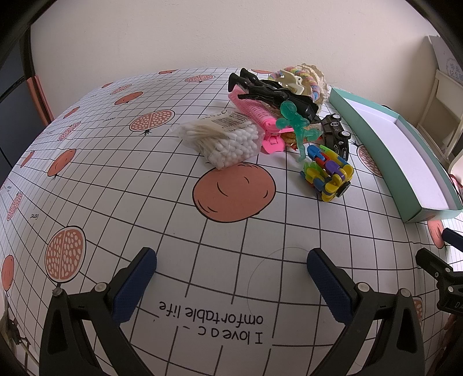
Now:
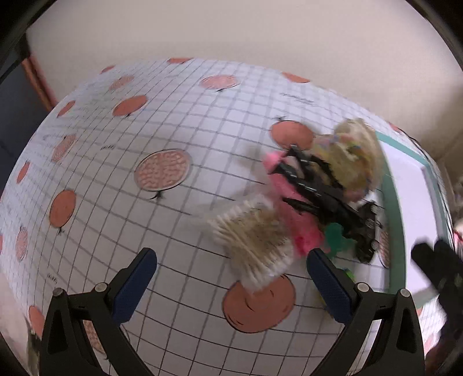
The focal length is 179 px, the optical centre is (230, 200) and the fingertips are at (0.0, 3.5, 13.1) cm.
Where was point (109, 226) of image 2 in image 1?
[101, 157]
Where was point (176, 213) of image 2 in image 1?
[159, 137]
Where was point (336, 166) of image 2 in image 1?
[288, 85]
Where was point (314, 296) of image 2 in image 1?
[298, 185]
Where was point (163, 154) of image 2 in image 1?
[153, 113]
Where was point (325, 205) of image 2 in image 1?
[276, 95]
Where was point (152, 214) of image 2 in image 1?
[139, 142]
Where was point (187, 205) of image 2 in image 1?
[169, 132]
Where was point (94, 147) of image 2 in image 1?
[97, 122]
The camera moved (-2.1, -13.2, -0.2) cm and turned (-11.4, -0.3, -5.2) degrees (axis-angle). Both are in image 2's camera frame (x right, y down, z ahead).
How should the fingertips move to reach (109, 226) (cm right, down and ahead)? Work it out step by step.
Match in image 1: (101, 157)
Lens distortion: too large to triangulate
Depth ≈ 16.4 cm
Right of the camera ≈ -13.4 cm
Down from the camera ≈ 2.9 cm
From the fingertips = (right, down, depth) - fingertips = (-13.4, 2.9, 16.4) - (0.0, 3.5, 13.1) = (-13.4, -0.6, 3.3) cm
Between the fingers? no
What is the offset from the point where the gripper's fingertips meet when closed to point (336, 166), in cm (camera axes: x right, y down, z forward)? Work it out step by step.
Match in image 1: (288, 85)
Lens distortion: too large to triangulate
Depth ≈ 15.2 cm
Right of the camera ≈ 10.6 cm
Down from the camera ≈ -3.4 cm
From the fingertips = (right, down, depth) - fingertips = (10.6, -3.4, 15.2) - (0.0, 3.5, 13.1) = (10.6, -6.9, 2.1) cm
Between the fingers? no
